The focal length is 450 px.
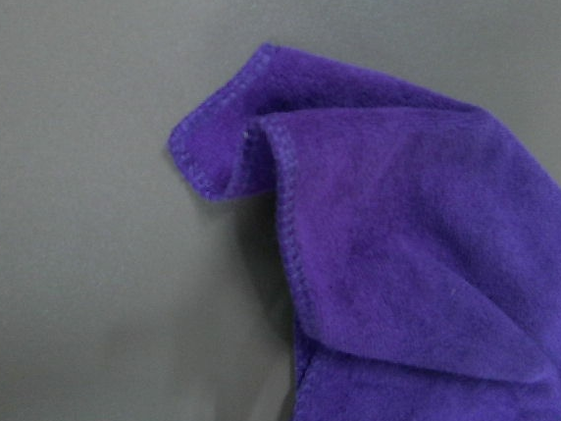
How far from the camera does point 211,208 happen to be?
0.499 feet

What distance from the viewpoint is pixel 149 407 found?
0.497 ft

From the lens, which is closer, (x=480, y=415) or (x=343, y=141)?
(x=343, y=141)

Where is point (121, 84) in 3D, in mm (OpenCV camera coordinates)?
(-51, -40, 144)

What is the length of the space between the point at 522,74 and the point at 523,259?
0.07m

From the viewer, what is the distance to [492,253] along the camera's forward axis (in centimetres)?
16.3

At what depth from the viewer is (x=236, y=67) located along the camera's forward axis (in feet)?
0.50

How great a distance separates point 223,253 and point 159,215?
0.081 ft

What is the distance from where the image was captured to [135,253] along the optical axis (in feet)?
0.48

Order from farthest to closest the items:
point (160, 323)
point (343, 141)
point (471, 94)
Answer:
point (471, 94), point (160, 323), point (343, 141)

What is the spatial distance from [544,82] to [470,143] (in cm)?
5.2

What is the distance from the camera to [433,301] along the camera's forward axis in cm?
15.6

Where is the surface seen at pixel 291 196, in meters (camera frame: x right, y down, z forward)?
(0.003, -0.004, 0.126)

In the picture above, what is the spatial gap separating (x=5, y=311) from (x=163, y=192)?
6.1 centimetres

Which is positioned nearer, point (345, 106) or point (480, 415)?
point (345, 106)

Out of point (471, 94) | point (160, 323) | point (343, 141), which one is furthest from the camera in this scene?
point (471, 94)

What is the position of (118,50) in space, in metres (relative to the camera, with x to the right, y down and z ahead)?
(-0.052, -0.051, 0.143)

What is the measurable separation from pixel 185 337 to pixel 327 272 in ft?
0.17

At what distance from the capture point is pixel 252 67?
5.50 inches

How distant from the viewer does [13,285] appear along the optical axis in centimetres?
14.0

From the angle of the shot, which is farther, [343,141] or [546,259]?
[546,259]

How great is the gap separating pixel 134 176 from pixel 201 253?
34mm

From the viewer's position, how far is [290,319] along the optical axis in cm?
16.1
